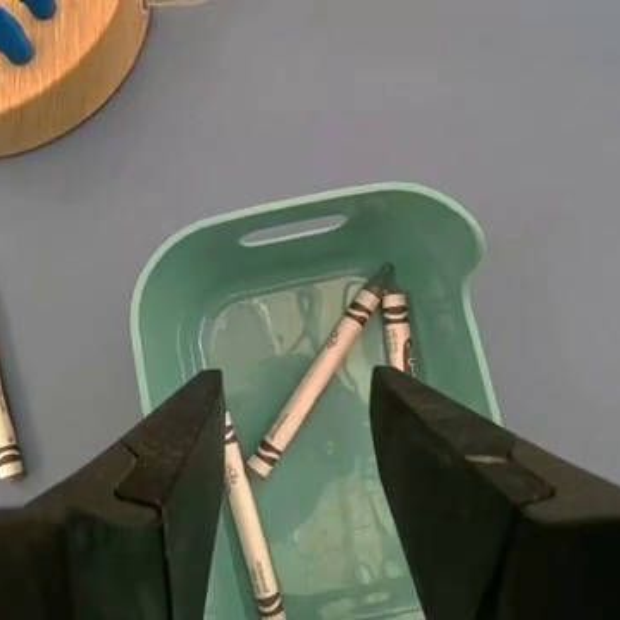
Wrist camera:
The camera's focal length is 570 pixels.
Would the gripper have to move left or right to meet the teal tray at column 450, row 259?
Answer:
right
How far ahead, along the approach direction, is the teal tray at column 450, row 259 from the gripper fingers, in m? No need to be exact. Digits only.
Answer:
0.08
